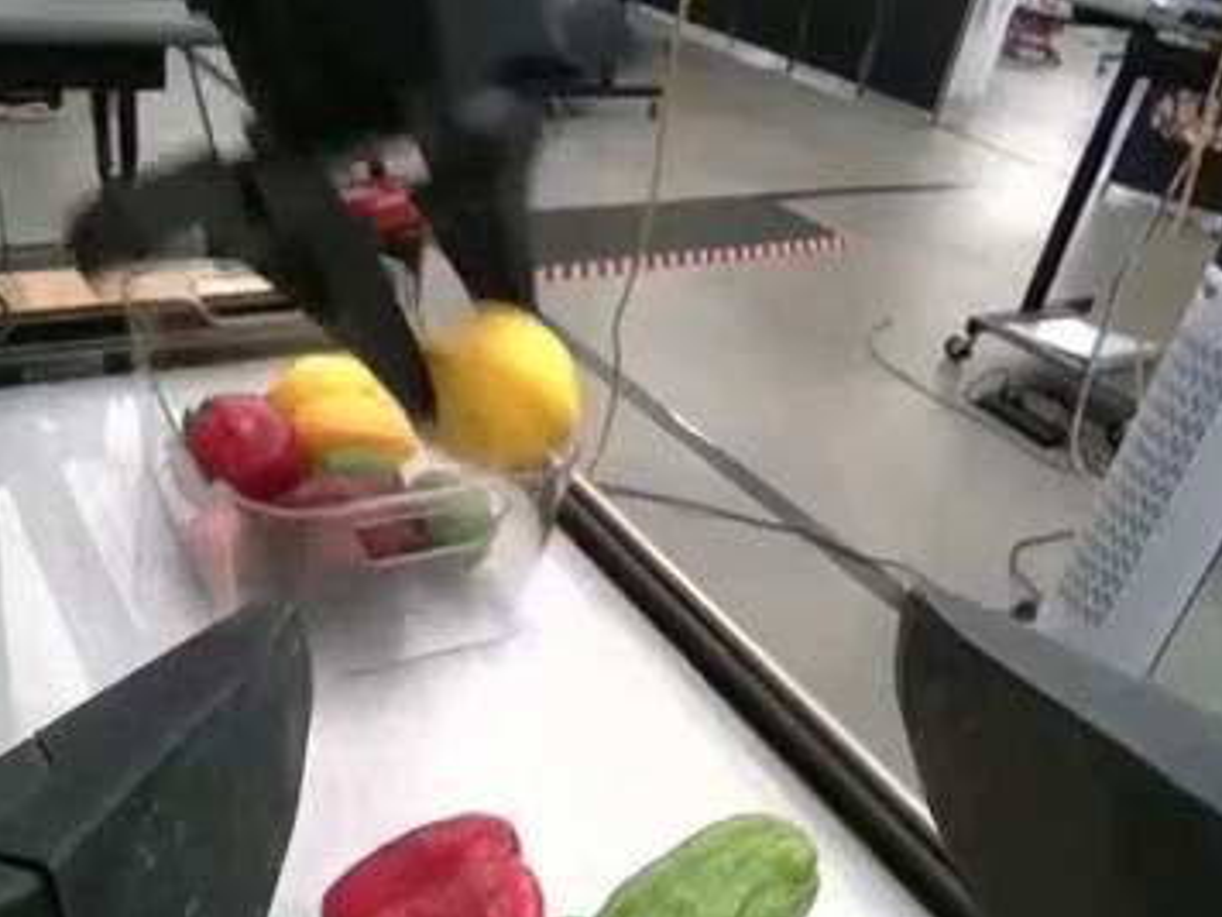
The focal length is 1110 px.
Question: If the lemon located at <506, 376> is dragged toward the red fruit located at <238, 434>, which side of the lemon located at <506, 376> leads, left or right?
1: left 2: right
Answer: 1

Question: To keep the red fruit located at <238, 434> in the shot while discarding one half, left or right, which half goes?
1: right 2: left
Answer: 1

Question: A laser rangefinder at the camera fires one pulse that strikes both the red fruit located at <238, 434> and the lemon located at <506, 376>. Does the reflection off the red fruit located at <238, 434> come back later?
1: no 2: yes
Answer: 2

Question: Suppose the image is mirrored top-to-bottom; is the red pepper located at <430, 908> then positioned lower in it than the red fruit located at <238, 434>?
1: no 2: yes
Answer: 1

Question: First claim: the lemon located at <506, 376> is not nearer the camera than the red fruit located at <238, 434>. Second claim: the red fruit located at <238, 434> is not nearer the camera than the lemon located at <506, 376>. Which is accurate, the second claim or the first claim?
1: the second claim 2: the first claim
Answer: 1

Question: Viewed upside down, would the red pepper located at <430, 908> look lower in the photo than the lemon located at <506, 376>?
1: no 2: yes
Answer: 1

